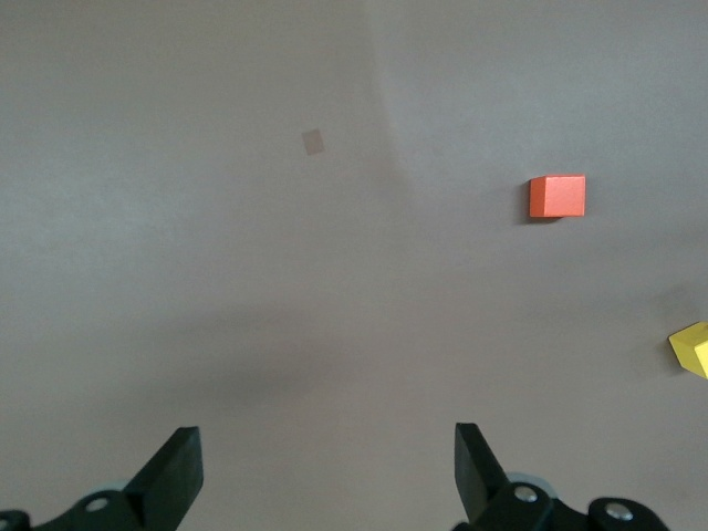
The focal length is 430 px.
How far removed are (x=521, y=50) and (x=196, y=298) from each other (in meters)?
0.529

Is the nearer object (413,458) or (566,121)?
(566,121)

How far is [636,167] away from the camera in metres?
0.548

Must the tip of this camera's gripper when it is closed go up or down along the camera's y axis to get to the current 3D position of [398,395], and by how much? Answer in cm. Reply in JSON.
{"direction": "down", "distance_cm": 11.1}

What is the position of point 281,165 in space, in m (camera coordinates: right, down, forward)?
(-0.098, -0.136, 0.555)

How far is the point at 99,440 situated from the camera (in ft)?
1.997

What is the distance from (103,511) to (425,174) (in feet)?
1.673

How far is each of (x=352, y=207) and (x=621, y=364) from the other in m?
0.424

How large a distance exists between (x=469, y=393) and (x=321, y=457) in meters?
0.228

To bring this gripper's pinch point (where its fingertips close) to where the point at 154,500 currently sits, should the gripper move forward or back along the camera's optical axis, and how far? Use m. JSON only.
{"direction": "back", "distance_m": 0.048}

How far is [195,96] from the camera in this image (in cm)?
54.6

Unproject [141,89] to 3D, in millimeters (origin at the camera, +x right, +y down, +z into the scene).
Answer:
(-278, -233, 545)

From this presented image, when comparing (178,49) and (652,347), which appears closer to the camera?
(178,49)

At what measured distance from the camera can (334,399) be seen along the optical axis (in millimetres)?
595

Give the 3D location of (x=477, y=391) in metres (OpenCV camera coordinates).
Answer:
(0.165, 0.167, 0.590)

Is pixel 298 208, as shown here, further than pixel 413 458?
No

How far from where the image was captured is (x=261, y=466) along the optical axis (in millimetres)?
610

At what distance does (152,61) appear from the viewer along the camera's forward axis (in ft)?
1.774

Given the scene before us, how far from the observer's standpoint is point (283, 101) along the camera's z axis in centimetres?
54.5

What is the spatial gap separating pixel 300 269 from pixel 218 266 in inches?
4.34

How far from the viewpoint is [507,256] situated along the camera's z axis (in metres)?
0.565

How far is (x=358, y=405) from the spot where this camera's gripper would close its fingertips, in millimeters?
449

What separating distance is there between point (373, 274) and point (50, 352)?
1.521 feet

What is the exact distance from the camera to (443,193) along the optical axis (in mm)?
556

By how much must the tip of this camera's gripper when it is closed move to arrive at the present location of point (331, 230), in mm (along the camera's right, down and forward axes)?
(-24, -114, 401)
